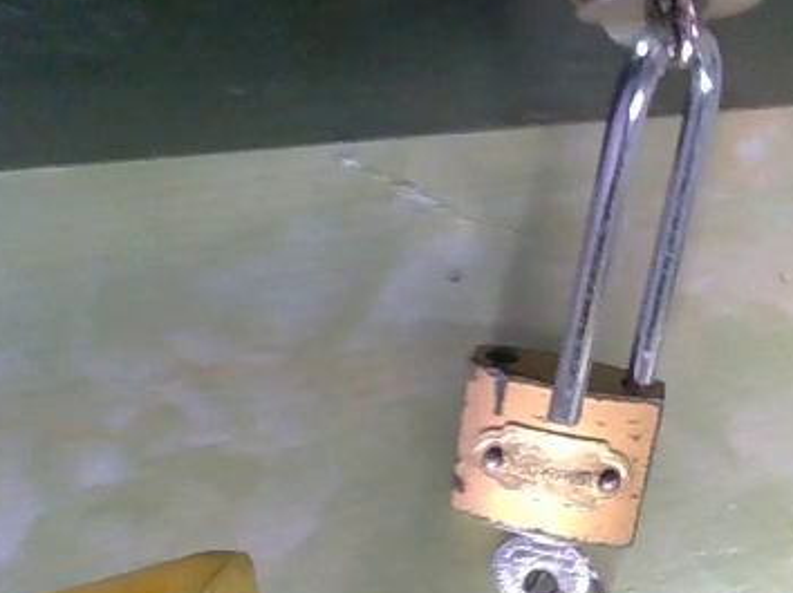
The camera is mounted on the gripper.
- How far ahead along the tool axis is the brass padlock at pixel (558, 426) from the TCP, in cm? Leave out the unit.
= 3.4
